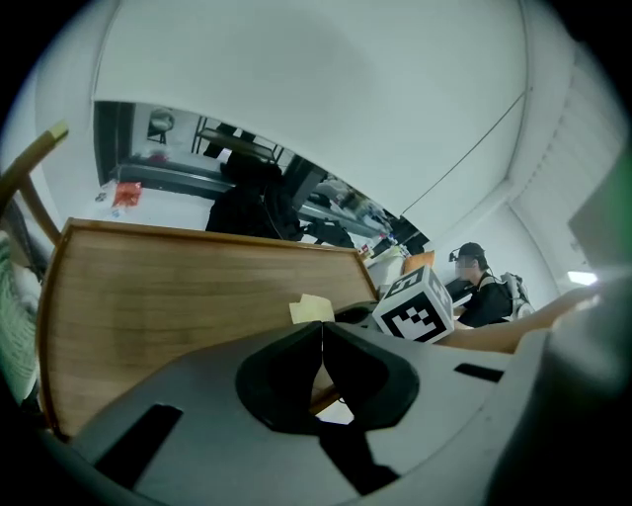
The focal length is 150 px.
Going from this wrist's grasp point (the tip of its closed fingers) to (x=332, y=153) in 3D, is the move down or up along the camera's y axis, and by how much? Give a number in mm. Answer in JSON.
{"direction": "up", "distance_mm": 432}

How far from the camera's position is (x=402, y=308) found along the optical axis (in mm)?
132

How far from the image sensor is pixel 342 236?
0.973m

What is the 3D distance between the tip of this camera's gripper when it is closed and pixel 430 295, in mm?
99

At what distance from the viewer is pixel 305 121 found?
0.393m

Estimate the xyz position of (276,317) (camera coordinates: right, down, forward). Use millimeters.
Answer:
(-65, 104, 216)

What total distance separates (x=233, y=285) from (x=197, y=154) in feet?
3.357

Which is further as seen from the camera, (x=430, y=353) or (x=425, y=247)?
(x=425, y=247)

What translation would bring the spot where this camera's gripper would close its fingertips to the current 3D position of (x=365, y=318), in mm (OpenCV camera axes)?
(61, 45, 89)

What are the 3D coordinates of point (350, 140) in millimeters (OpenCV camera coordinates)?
(124, -425, 493)

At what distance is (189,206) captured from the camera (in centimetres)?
48.9

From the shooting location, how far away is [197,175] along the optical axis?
21.43 inches

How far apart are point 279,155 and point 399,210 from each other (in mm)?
1062

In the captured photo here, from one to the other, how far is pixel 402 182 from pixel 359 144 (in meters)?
0.418

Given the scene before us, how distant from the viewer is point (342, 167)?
1.921 ft

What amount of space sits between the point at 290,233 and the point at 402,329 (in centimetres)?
64.2

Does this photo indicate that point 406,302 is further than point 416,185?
No

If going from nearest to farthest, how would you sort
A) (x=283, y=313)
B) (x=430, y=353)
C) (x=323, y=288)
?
(x=430, y=353) → (x=283, y=313) → (x=323, y=288)

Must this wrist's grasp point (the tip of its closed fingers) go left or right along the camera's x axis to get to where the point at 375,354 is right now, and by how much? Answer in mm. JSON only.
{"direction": "right", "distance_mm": 19}

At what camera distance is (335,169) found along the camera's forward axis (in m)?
0.586

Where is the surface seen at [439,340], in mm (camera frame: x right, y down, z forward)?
(132, 97, 120)

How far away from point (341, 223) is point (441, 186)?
34.83 inches

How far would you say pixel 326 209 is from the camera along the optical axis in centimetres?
112.5

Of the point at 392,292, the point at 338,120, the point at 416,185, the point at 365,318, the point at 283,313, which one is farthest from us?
the point at 416,185

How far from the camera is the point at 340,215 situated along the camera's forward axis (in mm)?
1207

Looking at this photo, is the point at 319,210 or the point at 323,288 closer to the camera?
the point at 323,288

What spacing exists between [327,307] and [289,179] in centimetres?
72.1
